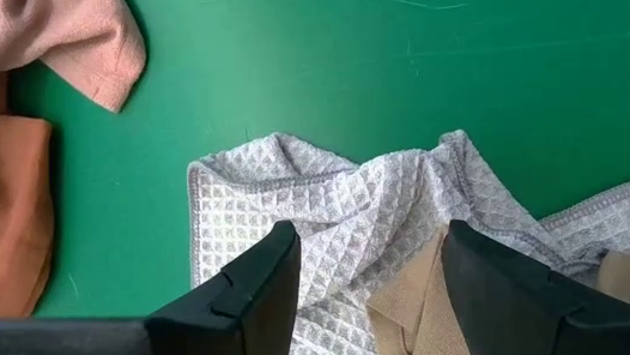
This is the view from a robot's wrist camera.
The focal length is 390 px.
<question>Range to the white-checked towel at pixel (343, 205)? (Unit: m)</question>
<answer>0.17 m</answer>
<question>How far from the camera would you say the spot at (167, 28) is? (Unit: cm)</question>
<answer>23 cm</answer>
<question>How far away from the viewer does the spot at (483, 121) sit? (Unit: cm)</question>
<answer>19 cm</answer>
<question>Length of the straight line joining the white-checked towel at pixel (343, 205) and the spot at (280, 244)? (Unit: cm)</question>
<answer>9 cm</answer>
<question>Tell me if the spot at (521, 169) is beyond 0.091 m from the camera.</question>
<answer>Yes</answer>
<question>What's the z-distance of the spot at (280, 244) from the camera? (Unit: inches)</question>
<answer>4 in</answer>
